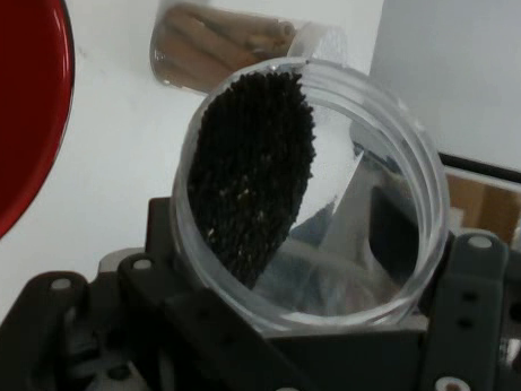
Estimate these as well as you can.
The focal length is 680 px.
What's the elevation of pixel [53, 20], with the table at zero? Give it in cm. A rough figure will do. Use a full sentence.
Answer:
Relative to the table, the height of pixel [53, 20] is 6 centimeters.
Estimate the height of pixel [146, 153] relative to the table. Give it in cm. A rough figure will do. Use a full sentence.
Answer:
Relative to the table, the height of pixel [146, 153] is 0 centimeters.
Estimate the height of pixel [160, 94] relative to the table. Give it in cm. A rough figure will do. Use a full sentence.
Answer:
Measured up from the table, pixel [160, 94] is at 0 centimeters.
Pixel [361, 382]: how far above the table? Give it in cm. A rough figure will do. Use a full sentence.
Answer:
Relative to the table, the height of pixel [361, 382] is 25 centimeters.
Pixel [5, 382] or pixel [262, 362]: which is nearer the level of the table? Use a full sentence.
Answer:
Of pixel [5, 382] and pixel [262, 362], pixel [5, 382] is lower.
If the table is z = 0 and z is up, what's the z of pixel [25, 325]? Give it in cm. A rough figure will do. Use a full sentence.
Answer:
Measured up from the table, pixel [25, 325] is at 20 centimeters.
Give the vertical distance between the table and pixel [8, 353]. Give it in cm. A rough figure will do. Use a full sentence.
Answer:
Measured up from the table, pixel [8, 353] is at 20 centimeters.
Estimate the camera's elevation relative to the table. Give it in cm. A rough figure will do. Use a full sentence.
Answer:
The lens's height over the table is 28 centimeters.
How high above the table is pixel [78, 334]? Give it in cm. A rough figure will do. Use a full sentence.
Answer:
Measured up from the table, pixel [78, 334] is at 20 centimeters.
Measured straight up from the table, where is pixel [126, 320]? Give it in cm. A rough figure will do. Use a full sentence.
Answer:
Pixel [126, 320] is 20 centimeters above the table.
